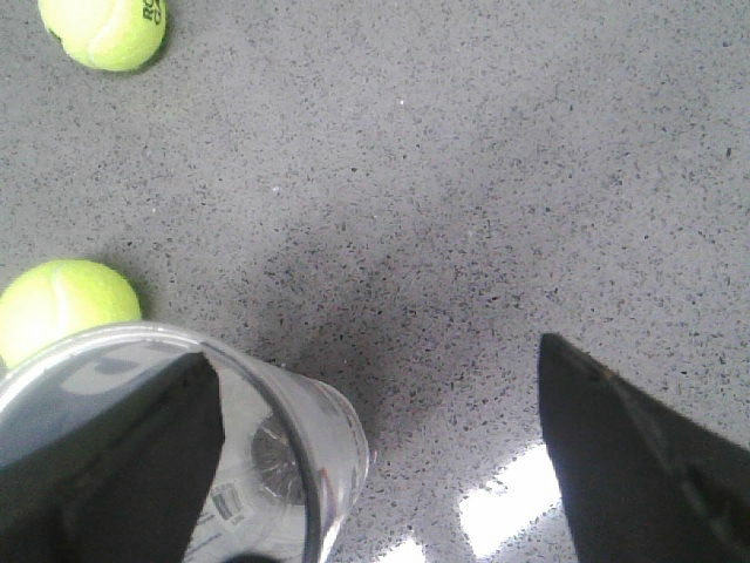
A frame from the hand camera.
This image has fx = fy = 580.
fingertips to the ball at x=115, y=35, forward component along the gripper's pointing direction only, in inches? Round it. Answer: 9 in
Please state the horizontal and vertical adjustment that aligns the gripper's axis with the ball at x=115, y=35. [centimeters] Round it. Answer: 14 cm to the left / 7 cm up
